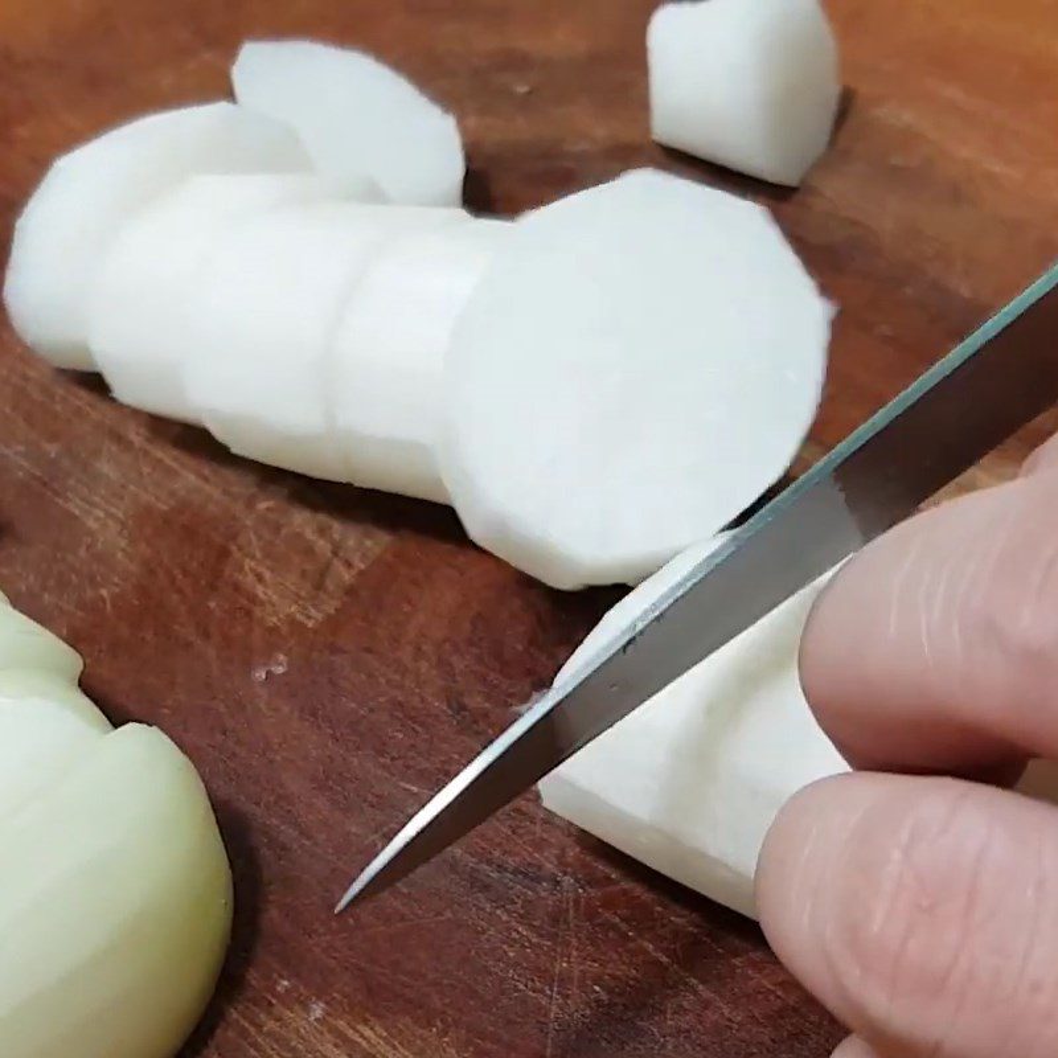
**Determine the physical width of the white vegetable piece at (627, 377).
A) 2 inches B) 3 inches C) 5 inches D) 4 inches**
A)

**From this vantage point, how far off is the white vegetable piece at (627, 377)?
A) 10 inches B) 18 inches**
A)

